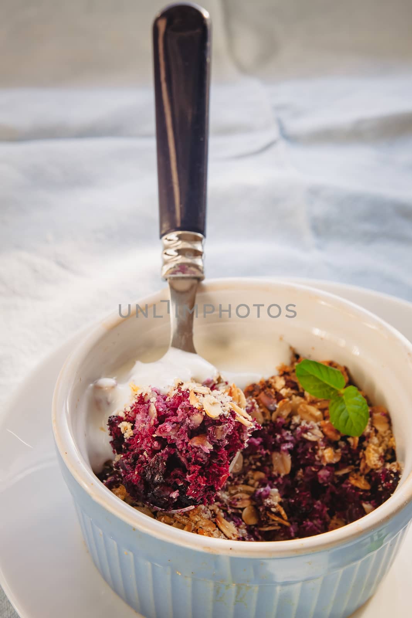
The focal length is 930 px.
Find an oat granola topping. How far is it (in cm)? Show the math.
Pixel: (283, 462)
Edges: (103, 472), (395, 460)
Size in the image = sqrt((395 - 103)**2 + (472 - 460)**2) = 292 px
Physical size ~ 7.2 cm
Distance = focal length * physical size / size in the image = 930 * 7.2 / 292 = 22.9 cm
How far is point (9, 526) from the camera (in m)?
0.215
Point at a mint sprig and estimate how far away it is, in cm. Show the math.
Pixel: (337, 395)
Edges: (302, 360), (364, 428)
Size in the image = sqrt((364 - 302)**2 + (428 - 360)**2) = 92 px
Physical size ~ 2.3 cm
Distance = focal length * physical size / size in the image = 930 * 2.3 / 92 = 23.2 cm
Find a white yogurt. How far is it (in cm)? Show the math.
Pixel: (165, 376)
Edges: (87, 415), (282, 341)
Size in the image = sqrt((282 - 87)**2 + (415 - 341)**2) = 209 px
Physical size ~ 5.3 cm
Distance = focal length * physical size / size in the image = 930 * 5.3 / 209 = 23.6 cm
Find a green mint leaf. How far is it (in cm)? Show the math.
Pixel: (349, 411)
Edges: (346, 387), (353, 435)
Size in the image = sqrt((353 - 346)**2 + (435 - 387)**2) = 49 px
Physical size ~ 1.2 cm
Distance = focal length * physical size / size in the image = 930 * 1.2 / 49 = 22.8 cm
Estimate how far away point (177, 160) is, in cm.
25.2
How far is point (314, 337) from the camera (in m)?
0.250
